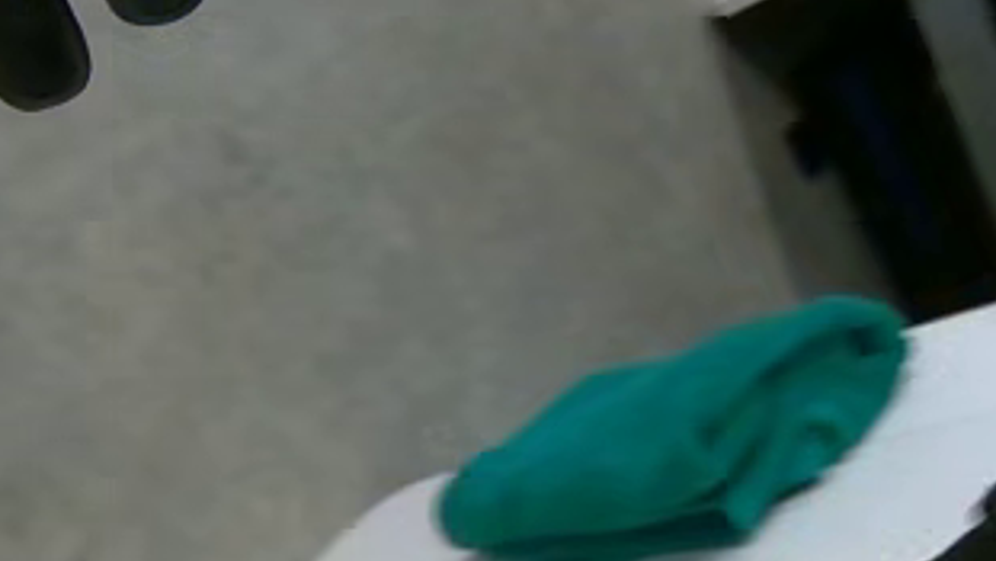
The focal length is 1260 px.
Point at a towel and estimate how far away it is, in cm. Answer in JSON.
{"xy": [661, 456], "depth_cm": 56.1}
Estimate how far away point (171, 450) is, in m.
0.812
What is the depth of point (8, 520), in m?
0.709
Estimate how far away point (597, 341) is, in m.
1.254
